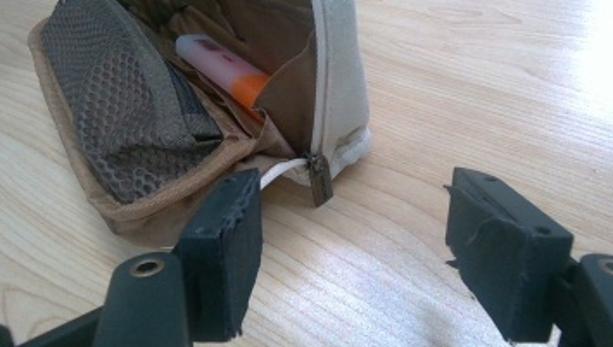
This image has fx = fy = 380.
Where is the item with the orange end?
It is inside the open zippered pouch.
Seen from the camera, which is farther off, the spot at pixel (537,277) or the spot at pixel (430,190)? Answer in a sentence.
As for the spot at pixel (537,277) and the spot at pixel (430,190), the farther away is the spot at pixel (430,190).
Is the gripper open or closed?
It is open.
how much farther is the smooth marker @ (221,66) compared to the spot at pixel (102,31)
Answer in a sentence.
The smooth marker @ (221,66) is farther from the camera than the spot at pixel (102,31) by 29 mm.
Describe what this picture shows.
Two dark gripper fingers are held apart over a light wood-grain surface, with an unzipped beige and brown pouch behind them holding a pale tube-like item with an orange end.
What's the distance to the spot at pixel (587,40) from the camera position? Answer in a sentence.
The spot at pixel (587,40) is at a depth of 209 mm.
